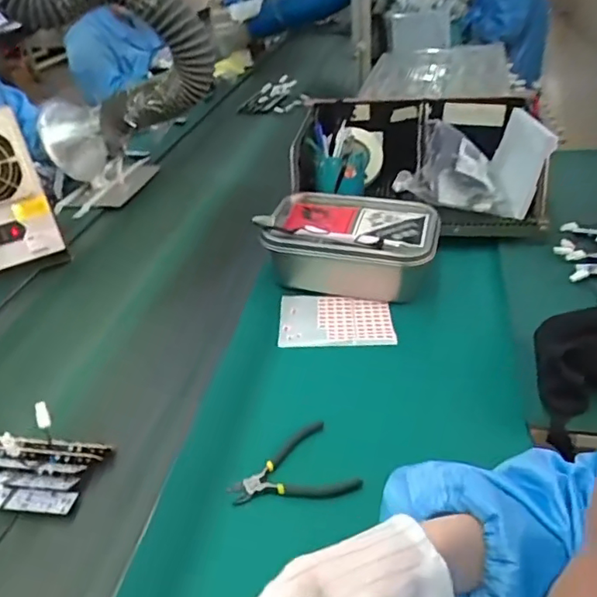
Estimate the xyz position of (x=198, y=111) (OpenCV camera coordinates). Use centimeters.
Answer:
(-29.4, -55.2, 166.2)

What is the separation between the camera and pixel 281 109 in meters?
1.782

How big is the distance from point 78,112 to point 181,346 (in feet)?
2.039

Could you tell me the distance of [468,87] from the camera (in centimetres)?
153.3

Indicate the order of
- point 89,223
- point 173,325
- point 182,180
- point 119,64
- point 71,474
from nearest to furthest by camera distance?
1. point 71,474
2. point 173,325
3. point 89,223
4. point 182,180
5. point 119,64

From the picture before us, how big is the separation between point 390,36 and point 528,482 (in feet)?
8.093

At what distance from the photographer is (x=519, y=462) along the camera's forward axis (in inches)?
19.70

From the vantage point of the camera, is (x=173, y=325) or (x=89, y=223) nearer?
(x=173, y=325)

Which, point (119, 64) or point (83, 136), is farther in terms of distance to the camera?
point (119, 64)

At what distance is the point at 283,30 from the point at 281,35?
0.169 ft

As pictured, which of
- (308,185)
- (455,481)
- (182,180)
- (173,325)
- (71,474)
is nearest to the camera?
(455,481)

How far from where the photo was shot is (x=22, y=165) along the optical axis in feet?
2.897

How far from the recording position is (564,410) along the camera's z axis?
2.016 ft

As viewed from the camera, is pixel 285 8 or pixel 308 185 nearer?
pixel 308 185

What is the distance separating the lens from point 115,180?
1232 mm

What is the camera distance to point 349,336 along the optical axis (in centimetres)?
75.9

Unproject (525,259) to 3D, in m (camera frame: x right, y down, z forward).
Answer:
(0.365, -0.063, 0.906)

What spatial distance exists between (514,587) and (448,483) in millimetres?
79

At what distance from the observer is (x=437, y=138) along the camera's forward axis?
1.014 metres

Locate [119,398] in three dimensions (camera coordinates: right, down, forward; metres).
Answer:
(-0.276, 0.153, 0.867)

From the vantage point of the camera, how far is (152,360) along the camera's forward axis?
0.878 metres

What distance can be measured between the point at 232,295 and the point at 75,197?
1.647 feet

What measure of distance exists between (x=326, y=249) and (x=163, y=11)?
1.975ft
